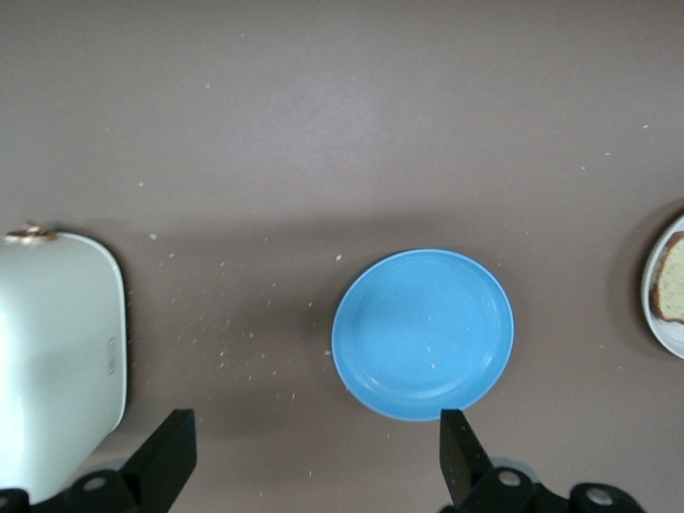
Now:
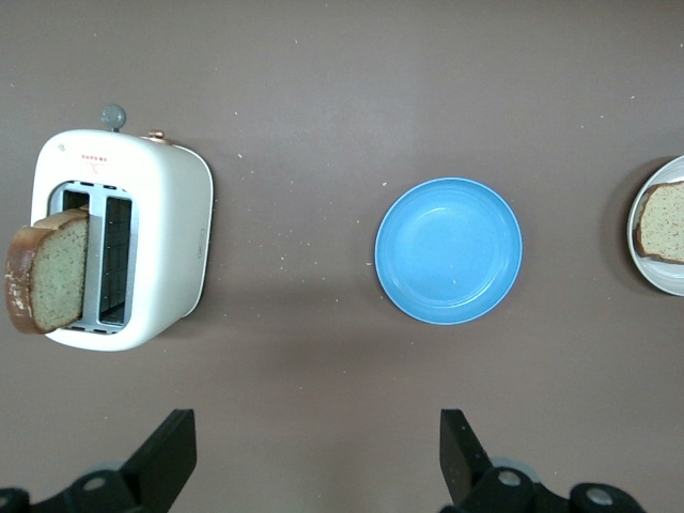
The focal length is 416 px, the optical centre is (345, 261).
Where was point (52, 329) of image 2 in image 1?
out of view
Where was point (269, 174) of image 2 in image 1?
[193, 256]
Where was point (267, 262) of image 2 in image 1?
[204, 359]
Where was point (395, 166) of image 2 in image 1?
[351, 234]
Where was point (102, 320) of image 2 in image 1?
out of view
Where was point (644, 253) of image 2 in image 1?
[663, 318]
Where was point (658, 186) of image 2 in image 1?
[679, 238]
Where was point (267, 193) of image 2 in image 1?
[194, 280]
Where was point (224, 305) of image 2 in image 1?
[158, 411]
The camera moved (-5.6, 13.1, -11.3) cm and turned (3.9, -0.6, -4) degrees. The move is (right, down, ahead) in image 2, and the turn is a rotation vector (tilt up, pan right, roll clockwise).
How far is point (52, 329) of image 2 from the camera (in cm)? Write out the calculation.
In image 1: out of view, so can't triangulate
Estimated depth ≈ 38.0 cm
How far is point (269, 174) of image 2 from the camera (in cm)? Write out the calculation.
In image 1: (193, 256)
Lens distortion: small
With the camera's turn undone = (193, 256) rotated by (-3.9, 0.6, 4) degrees = (198, 274)
Disparity in y = 274 - 174 = 100 px
Pixels from centre = 274 - 261 = 13 px
Depth = (focal length · move down - pixels from centre · move ahead) / disparity = (416 · 13.1 - 13 · (-11.3)) / 100 = (5449.6 - (-146.9)) / 100 = 5596.5 / 100 = 56.0 cm
